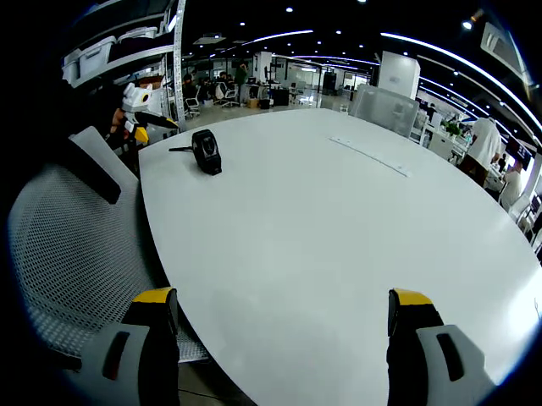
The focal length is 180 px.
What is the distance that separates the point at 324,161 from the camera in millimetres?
444

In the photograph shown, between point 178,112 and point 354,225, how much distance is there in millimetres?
1184

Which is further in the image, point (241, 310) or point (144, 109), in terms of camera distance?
point (144, 109)

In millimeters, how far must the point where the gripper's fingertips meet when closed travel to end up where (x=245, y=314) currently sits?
80

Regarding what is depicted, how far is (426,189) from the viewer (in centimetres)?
39.0

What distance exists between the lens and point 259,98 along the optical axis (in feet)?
14.113

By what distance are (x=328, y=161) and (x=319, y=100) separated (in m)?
5.507

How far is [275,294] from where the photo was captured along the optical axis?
18.9 centimetres

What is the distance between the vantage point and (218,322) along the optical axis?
0.157 metres

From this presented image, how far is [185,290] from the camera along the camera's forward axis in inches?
7.11

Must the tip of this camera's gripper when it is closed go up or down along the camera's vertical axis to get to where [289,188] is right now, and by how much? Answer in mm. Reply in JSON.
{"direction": "up", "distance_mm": 99}

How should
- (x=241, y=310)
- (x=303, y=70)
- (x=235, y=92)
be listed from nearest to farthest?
1. (x=241, y=310)
2. (x=235, y=92)
3. (x=303, y=70)

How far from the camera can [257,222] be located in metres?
0.272

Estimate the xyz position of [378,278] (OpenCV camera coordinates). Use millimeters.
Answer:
(136, 96, 202)

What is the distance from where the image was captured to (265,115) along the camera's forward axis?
2.685ft

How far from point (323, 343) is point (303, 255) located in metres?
0.118

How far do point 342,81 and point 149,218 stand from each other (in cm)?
691.7

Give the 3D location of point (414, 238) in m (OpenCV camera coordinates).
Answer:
(0.251, 0.056, 0.256)

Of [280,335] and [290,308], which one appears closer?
[280,335]

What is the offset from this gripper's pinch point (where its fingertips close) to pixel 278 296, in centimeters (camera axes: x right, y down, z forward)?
(-0.3, 4.0, 6.2)

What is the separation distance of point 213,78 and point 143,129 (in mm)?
6271

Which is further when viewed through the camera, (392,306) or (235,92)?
(235,92)

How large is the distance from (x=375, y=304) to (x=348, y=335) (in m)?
0.055

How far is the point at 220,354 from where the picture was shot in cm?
12.9

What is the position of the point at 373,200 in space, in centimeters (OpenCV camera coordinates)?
(19.8, -1.5, 33.1)

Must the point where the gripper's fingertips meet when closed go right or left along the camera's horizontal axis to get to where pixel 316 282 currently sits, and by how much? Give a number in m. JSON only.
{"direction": "right", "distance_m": 0.043}

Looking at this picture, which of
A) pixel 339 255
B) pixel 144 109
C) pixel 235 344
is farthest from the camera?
pixel 144 109
